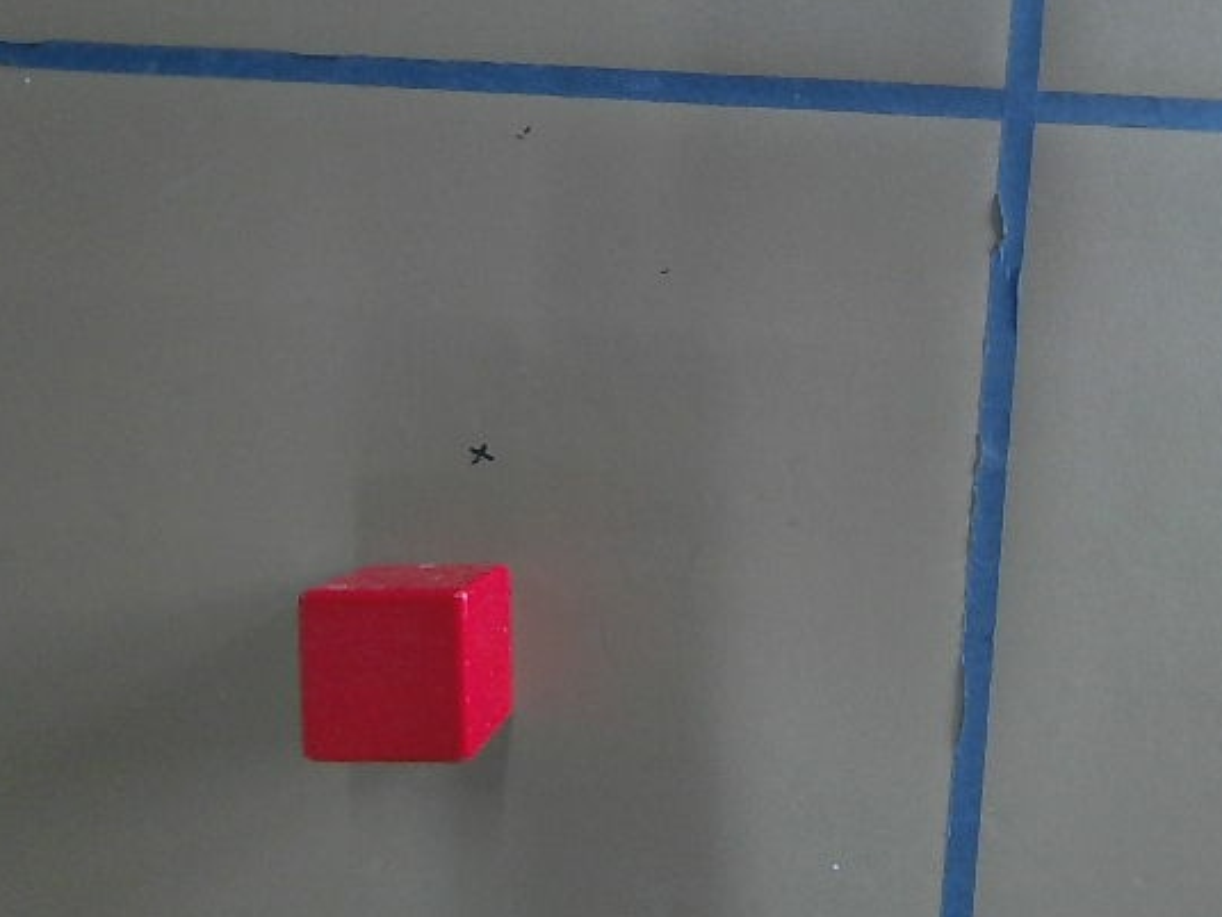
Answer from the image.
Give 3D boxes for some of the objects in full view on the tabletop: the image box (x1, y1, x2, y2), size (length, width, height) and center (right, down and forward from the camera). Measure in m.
red cube: [299, 563, 513, 762], [0.051, 0.051, 0.052], [-0.058, 0.058, 0.333] m

